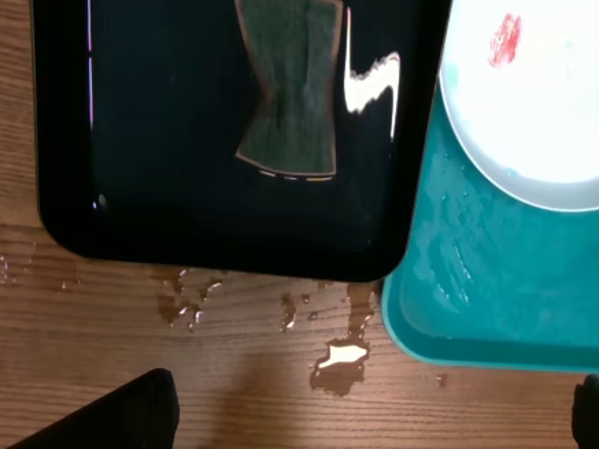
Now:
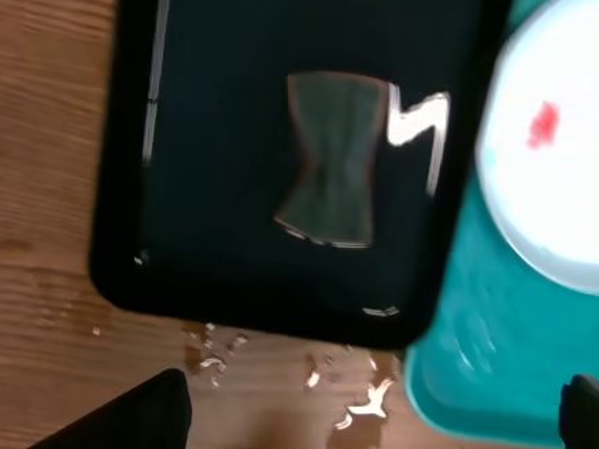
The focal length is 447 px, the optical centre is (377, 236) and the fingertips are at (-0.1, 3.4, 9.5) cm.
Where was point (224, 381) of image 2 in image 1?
[201, 327]
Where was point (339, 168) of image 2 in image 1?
[297, 96]
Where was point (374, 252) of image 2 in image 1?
[342, 184]
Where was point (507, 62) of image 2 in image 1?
out of view
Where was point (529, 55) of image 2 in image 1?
out of view
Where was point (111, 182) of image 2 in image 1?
[53, 123]
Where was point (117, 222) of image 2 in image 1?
[66, 167]
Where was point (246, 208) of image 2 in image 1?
[204, 146]
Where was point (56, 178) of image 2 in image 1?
out of view
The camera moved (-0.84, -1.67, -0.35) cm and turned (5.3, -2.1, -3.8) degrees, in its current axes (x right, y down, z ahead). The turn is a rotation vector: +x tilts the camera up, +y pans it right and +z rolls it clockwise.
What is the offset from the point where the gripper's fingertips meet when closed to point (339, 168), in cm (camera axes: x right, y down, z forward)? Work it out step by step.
Match in image 1: (297, 96)
Lens distortion: small
Without the rotation = (297, 96) rotated by (-5.3, 2.1, 3.8) degrees = (323, 137)
Disparity in y = 137 − 168 = -31 px
Pixels from centre = 137 − 236 = -99 px
Depth = (focal length × move down − pixels from centre × move ahead) ÷ disparity = (447 × (-1.67) − (-99) × (-0.35)) ÷ (-31) = (-746.49 − 34.65) ÷ (-31) = -781.14 ÷ (-31) = 25.2 cm
Right of the camera = (x − centre x) × depth ÷ focal length = (339 − 377) × 25.2 ÷ 447 = -2.1 cm
Down from the camera = (y − centre y) × depth ÷ focal length = (168 − 236) × 25.2 ÷ 447 = -3.8 cm
From the fingertips = (right, down, depth) − fingertips = (-2.1, -3.8, 25.2) − (-0.1, 3.4, 9.5) = (-2.0, -7.2, 15.7) cm
Is that point where the fingertips would close? no
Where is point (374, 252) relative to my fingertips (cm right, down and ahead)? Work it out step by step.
Match in image 1: (342, 184)
Lens distortion: small
Without the rotation = (342, 184) rotated by (-5.3, 2.1, 3.8) degrees = (361, 224)
Disparity in y = 224 − 252 = -28 px
Pixels from centre = 224 − 236 = -12 px
Depth = (focal length × move down − pixels from centre × move ahead) ÷ disparity = (447 × (-1.67) − (-12) × (-0.35)) ÷ (-28) = (-746.49 − 4.2) ÷ (-28) = -750.69 ÷ (-28) = 26.8 cm
Right of the camera = (x − centre x) × depth ÷ focal length = (374 − 377) × 26.8 ÷ 447 = -0.2 cm
Down from the camera = (y − centre y) × depth ÷ focal length = (252 − 236) × 26.8 ÷ 447 = 1.0 cm
From the fingertips = (right, down, depth) − fingertips = (-0.2, 1.0, 26.8) − (-0.1, 3.4, 9.5) = (-0.1, -2.4, 17.3) cm
Is that point where the fingertips would close? no
